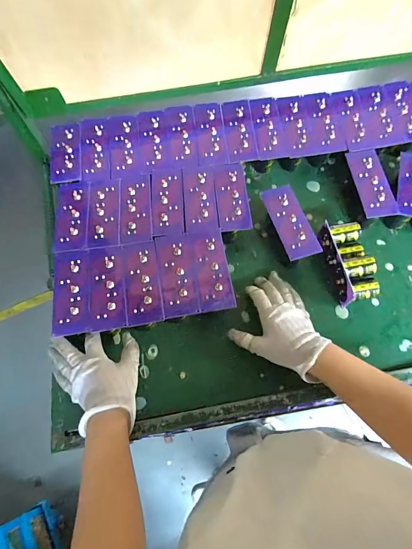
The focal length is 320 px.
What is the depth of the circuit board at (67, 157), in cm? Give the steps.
Edges: (64, 124), (66, 182)
True size ≈ 10.7 cm
Size in the image = √((66 − 64)² + (182 − 124)²) = 58 px
Depth = focal length × true size / size in the image = 320 × 10.7 / 58 = 59.0 cm
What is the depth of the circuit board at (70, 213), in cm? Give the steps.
Edges: (73, 183), (69, 250)
True size ≈ 11.4 cm
Size in the image = √((73 − 69)² + (250 − 183)²) = 67 px
Depth = focal length × true size / size in the image = 320 × 11.4 / 67 = 54.4 cm
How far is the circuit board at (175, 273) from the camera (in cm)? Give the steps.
Edges: (172, 236), (183, 316)
True size ≈ 12.5 cm
Size in the image = √((183 − 172)² + (316 − 236)²) = 81 px
Depth = focal length × true size / size in the image = 320 × 12.5 / 81 = 49.4 cm
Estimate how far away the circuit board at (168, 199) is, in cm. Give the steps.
Edges: (165, 171), (168, 234)
True size ≈ 10.9 cm
Size in the image = √((168 − 165)² + (234 − 171)²) = 63 px
Depth = focal length × true size / size in the image = 320 × 10.9 / 63 = 55.4 cm
